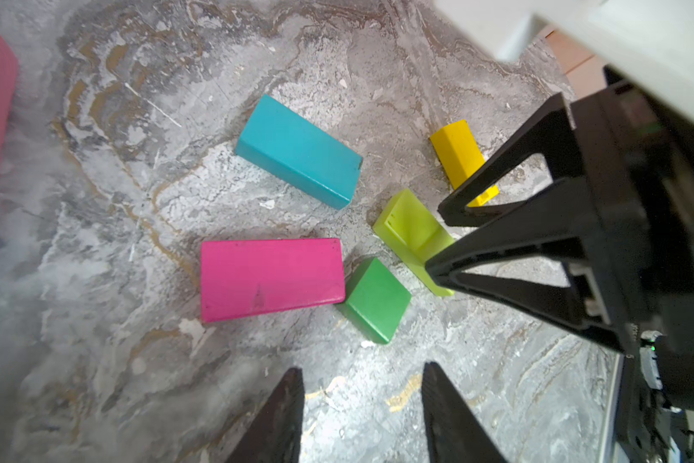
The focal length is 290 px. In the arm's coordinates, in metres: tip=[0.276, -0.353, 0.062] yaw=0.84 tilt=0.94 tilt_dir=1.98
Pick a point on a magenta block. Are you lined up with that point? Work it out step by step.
Magenta block: at (258, 276)
Where the gripper would land if lowered straight down: (314, 362)
Offset right in the image ≈ -0.032 m
Offset up in the image ≈ 0.032 m
Image right, in the arm's axes = (cos(yaw), sin(yaw)) = (cos(0.84), sin(0.84)) = (0.667, 0.745)
Image up, in the arm's axes = (-sin(yaw), cos(yaw)) = (-0.745, 0.667)
Move = offset right × image right + offset up × image up = -0.032 × (0.667, 0.745) + 0.032 × (-0.745, 0.667) = (-0.045, -0.002) m
Goal = tip + move = (0.276, -0.353) + (-0.045, -0.002) = (0.231, -0.355) m
Length of the move = √((-0.045)² + (-0.002)²) = 0.045 m
Lined up (within 0.02 m)? 0.045 ≥ 0.02, so no
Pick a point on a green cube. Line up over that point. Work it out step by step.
Green cube: at (377, 297)
Where the gripper would land if lowered straight down: (314, 362)
Offset right in the image ≈ 0.026 m
Offset up in the image ≈ 0.027 m
Image right, in the arm's axes = (cos(yaw), sin(yaw)) = (cos(0.84), sin(0.84)) = (0.667, 0.745)
Image up, in the arm's axes = (-sin(yaw), cos(yaw)) = (-0.745, 0.667)
Move = offset right × image right + offset up × image up = 0.026 × (0.667, 0.745) + 0.027 × (-0.745, 0.667) = (-0.003, 0.037) m
Goal = tip + move = (0.276, -0.353) + (-0.003, 0.037) = (0.273, -0.316) m
Length of the move = √((-0.003)² + 0.037²) = 0.037 m
Lined up to begin with (within 0.02 m)? 0.037 ≥ 0.02, so no
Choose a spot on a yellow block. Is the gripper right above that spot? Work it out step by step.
Yellow block: at (454, 145)
Where the gripper would land if lowered straight down: (314, 362)
Offset right in the image ≈ 0.090 m
Offset up in the image ≈ 0.126 m
Image right, in the arm's axes = (cos(yaw), sin(yaw)) = (cos(0.84), sin(0.84)) = (0.667, 0.745)
Image up, in the arm's axes = (-sin(yaw), cos(yaw)) = (-0.745, 0.667)
Move = offset right × image right + offset up × image up = 0.090 × (0.667, 0.745) + 0.126 × (-0.745, 0.667) = (-0.034, 0.151) m
Goal = tip + move = (0.276, -0.353) + (-0.034, 0.151) = (0.242, -0.202) m
Length of the move = √((-0.034)² + 0.151²) = 0.155 m
Lined up (within 0.02 m)? 0.155 ≥ 0.02, so no
